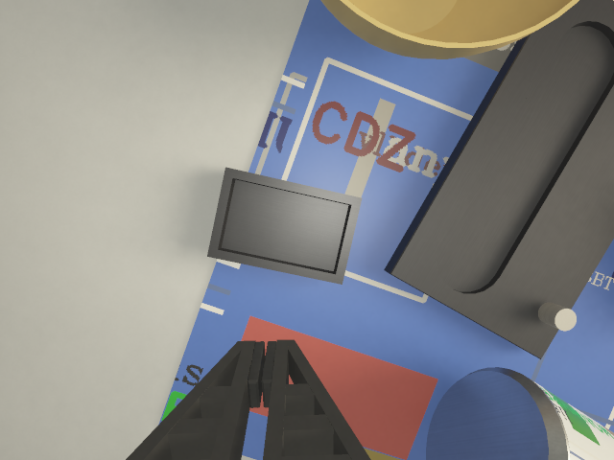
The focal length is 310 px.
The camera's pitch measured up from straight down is 5 degrees.
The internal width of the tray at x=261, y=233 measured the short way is 36 mm.
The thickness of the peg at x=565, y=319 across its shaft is 12 mm.
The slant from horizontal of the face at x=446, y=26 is 45 degrees.
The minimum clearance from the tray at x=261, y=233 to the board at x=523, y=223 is 24 mm.
